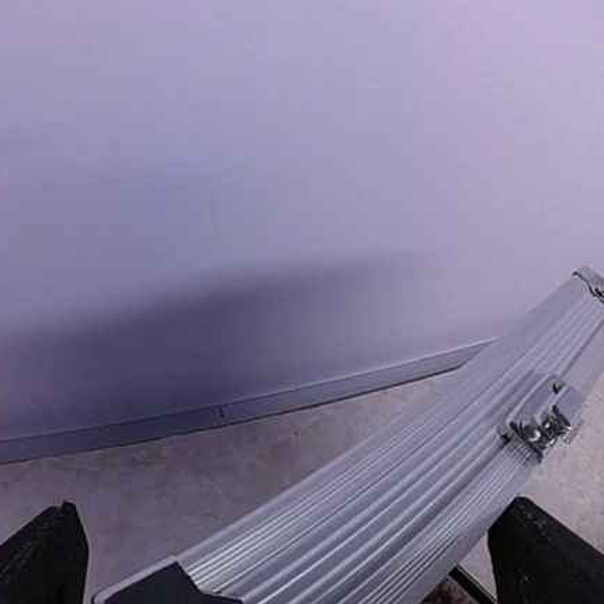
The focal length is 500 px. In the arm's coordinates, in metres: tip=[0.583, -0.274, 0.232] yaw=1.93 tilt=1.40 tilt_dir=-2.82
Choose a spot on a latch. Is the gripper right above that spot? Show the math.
Latch: at (548, 417)
Going straight down, the gripper lands at: (285, 536)
Offset right in the picture ~ 0.049 m
Offset up in the picture ~ 0.011 m
Picture right, in the arm's axes = (cos(yaw), sin(yaw)) = (cos(1.93), sin(1.93)) = (-0.352, 0.936)
Picture up, in the arm's axes = (-sin(yaw), cos(yaw)) = (-0.936, -0.352)
Move = offset right * picture right + offset up * picture up = 0.049 * (-0.352, 0.936) + 0.011 * (-0.936, -0.352) = (-0.028, 0.042) m
Target = tip + move = (0.583, -0.274) + (-0.028, 0.042) = (0.555, -0.232) m
Length of the move = sqrt((-0.028)**2 + 0.042**2) = 0.050 m
Lined up (within 0.02 m)? 0.050 >= 0.02, so no
